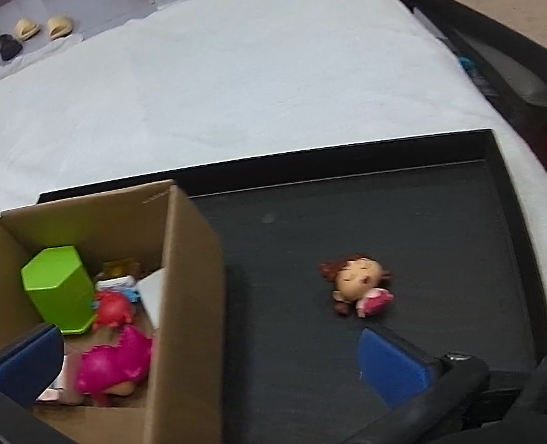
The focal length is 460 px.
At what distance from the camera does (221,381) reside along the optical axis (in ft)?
0.849

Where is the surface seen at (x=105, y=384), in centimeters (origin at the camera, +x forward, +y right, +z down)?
(26.7, -10.3, 10.3)

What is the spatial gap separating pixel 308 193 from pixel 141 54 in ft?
1.132

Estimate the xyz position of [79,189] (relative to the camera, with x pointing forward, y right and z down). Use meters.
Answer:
(0.380, -0.168, -0.029)

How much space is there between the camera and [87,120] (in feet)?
1.651

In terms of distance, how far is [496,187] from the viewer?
32.0cm

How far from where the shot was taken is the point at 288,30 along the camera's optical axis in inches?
20.29

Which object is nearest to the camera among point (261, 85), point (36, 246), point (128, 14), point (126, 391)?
point (126, 391)

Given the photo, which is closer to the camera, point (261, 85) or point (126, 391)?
point (126, 391)

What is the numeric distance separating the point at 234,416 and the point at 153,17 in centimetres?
56.7

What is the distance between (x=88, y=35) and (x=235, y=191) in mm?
1573

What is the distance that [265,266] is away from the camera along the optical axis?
0.331 metres

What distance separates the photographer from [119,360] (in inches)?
10.71

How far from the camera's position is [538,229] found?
296mm

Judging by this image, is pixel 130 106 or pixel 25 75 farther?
pixel 25 75

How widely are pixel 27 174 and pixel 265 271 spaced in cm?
31.5

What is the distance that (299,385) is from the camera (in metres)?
0.276

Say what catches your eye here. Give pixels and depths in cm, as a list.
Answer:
- black tray (415, 204): 33.3 cm
- doll (357, 285): 28.1 cm
